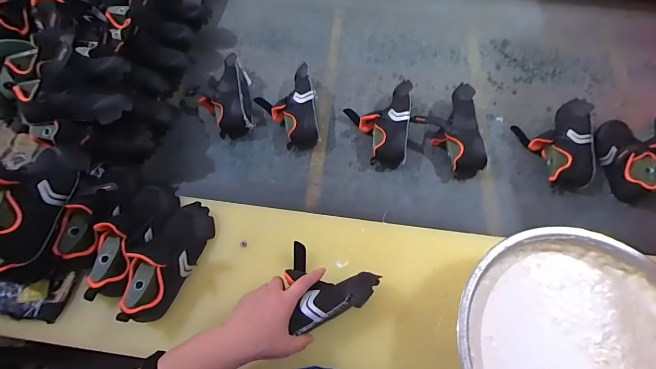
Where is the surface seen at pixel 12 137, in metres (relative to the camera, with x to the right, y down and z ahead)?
(-0.649, -0.096, 0.702)

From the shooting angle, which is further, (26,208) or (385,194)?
(385,194)

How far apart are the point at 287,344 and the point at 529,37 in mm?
924

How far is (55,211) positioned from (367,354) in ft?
1.698

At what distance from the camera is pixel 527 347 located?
0.472 meters

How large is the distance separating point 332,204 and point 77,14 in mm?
762

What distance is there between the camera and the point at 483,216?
25.89 inches

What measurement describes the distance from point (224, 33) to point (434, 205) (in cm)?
67.1

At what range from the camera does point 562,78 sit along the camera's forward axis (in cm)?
82.8

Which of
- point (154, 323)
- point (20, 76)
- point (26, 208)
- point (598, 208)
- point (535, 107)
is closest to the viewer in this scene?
point (26, 208)

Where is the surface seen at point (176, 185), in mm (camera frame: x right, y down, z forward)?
(-305, 3, 688)

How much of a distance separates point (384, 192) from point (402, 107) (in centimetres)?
17.8

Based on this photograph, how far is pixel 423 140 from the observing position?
29.50 inches

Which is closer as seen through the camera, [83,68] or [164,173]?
[83,68]

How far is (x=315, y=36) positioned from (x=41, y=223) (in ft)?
2.297

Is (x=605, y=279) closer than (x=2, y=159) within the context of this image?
Yes

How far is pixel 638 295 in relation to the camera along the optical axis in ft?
1.630

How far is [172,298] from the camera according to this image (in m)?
0.540

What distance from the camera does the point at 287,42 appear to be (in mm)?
871

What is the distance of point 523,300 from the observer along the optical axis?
50.1 cm

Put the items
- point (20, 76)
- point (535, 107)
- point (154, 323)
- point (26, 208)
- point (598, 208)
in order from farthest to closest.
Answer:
point (535, 107)
point (598, 208)
point (20, 76)
point (154, 323)
point (26, 208)

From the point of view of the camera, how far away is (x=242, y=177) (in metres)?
0.701

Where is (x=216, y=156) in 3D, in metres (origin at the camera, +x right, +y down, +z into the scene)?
(-0.243, -0.061, 0.744)
